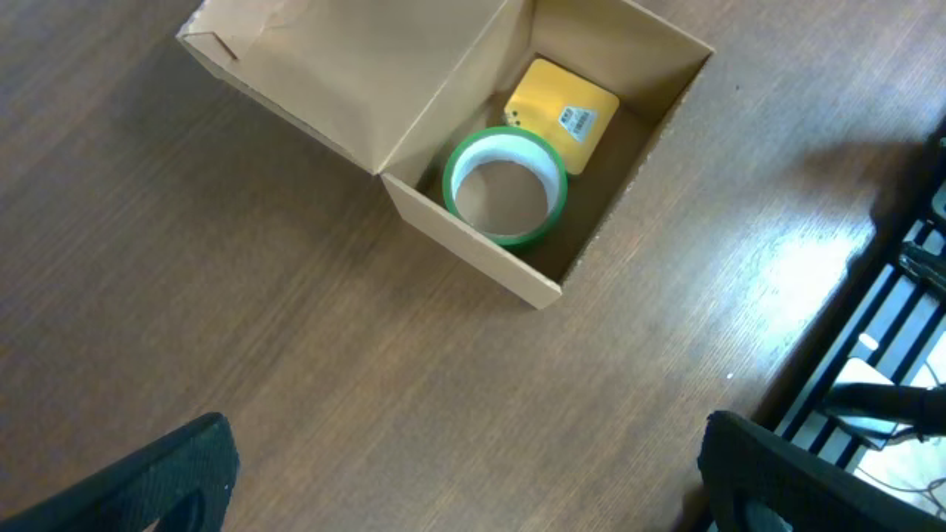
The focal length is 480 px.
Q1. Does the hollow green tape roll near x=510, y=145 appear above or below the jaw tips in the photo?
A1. The hollow green tape roll near x=510, y=145 appears above the jaw tips in the photo.

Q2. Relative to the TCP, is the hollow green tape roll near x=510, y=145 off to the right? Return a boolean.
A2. true

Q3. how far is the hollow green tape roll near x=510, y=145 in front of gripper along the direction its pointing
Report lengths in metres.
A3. 0.308 meters more.

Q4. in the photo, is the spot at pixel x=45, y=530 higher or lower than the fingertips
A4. In the photo, the spot at pixel x=45, y=530 appears lower than the fingertips.

